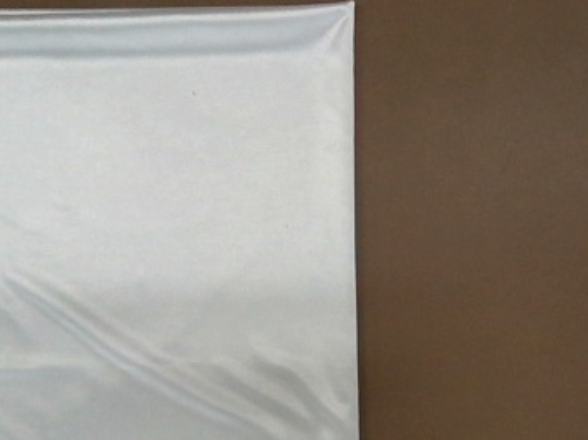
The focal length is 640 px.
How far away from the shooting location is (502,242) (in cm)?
54.0

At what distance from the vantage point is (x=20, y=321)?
1.992 ft

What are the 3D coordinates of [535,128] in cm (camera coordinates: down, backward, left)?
(-7.9, -53.0, -20.6)

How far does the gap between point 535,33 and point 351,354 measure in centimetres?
31.7

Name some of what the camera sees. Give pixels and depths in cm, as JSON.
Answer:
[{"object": "cloth", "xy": [91, 219], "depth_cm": 59.5}]

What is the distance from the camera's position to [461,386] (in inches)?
21.59

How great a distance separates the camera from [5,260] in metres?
0.61

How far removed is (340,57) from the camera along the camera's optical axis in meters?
0.56

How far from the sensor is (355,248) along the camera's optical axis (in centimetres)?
56.2

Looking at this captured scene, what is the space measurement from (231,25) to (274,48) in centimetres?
4.2

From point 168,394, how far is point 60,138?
0.25 m

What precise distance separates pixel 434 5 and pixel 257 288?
287 mm

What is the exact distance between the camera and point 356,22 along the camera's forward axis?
0.55 meters

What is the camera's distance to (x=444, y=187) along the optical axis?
0.55 metres

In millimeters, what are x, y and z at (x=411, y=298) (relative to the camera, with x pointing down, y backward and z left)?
(69, -555, -104)
